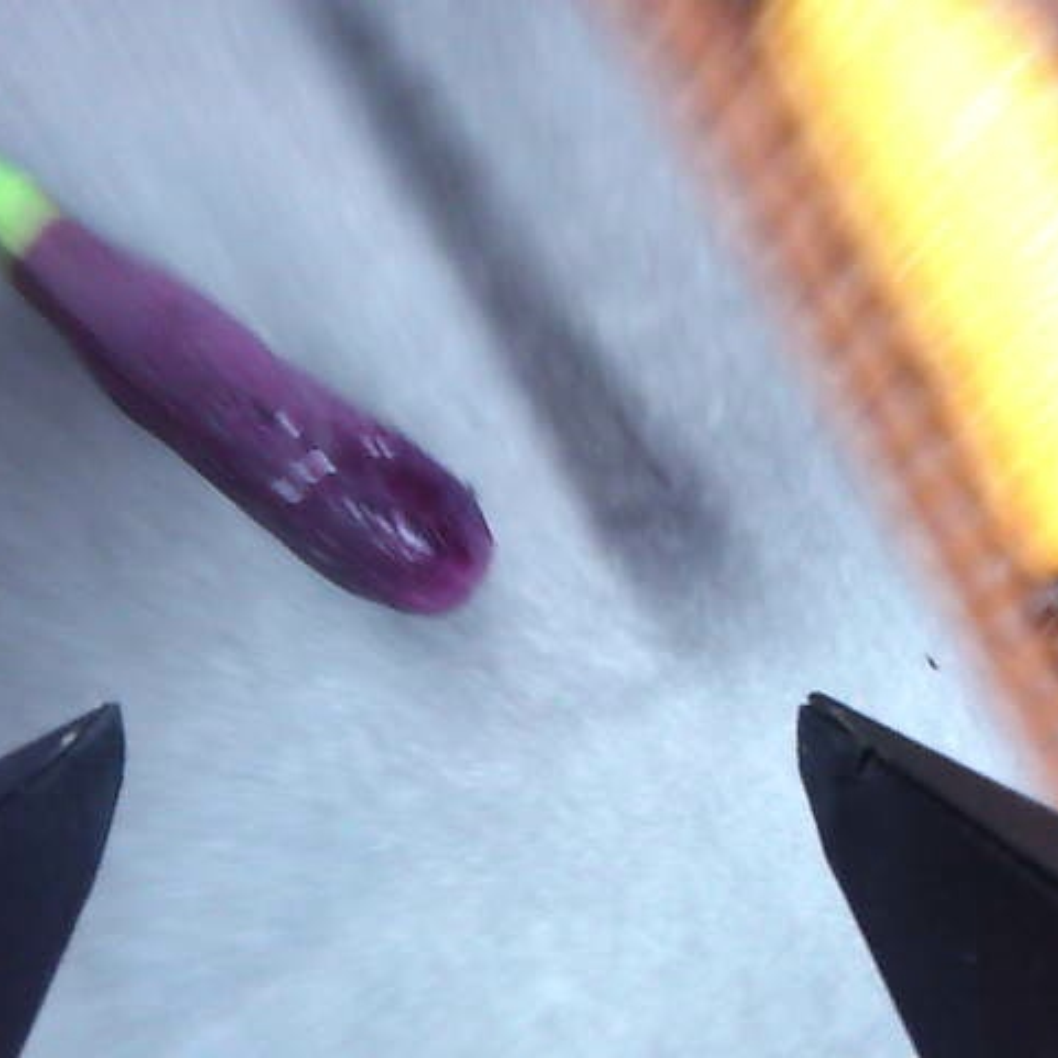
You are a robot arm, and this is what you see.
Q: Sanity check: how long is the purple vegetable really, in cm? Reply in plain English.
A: Somewhere around 15 cm.
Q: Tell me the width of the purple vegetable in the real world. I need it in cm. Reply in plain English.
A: About 4 cm, judging by the image.
